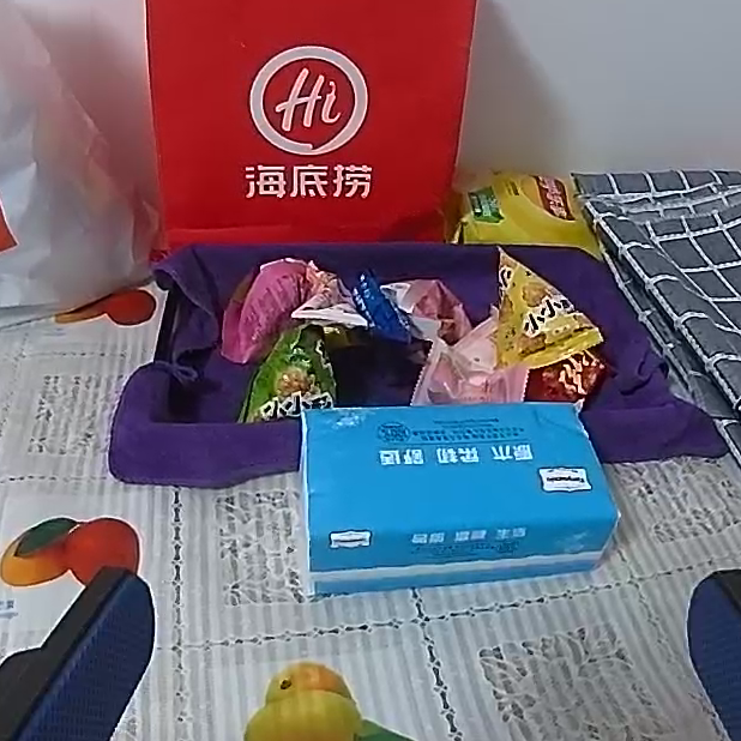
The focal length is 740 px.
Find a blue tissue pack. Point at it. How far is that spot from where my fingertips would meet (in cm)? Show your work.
Where the fingertips would meet: at (419, 569), depth ≈ 13.1 cm
Blue tissue pack: at (423, 493), depth ≈ 35.5 cm
Forward = object depth − fingertip depth = 35.5 − 13.1 = 22.4 cm
Right of the fingertips ≈ 0.2 cm
Down from the fingertips ≈ 2.2 cm
Distance = √(forward² + right² + down²) = √(22.4² + 0.2² + 2.2²) = 22.5 cm
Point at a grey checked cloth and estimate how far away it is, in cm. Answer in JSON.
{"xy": [697, 244], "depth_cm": 63.5}
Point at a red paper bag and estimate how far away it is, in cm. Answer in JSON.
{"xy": [303, 54], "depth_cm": 47.5}
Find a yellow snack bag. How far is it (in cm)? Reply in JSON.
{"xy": [504, 211], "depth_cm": 62.5}
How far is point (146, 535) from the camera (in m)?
0.388
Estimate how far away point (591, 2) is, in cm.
59.7
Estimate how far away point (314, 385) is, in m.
0.431
